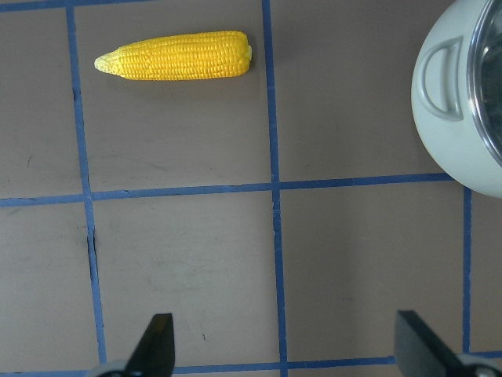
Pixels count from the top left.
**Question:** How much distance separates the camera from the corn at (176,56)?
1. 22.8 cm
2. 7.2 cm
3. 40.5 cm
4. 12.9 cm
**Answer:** 3

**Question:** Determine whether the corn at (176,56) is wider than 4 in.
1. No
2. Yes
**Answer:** 1

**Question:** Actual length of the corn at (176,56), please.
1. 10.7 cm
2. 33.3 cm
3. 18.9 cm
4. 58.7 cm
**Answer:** 3

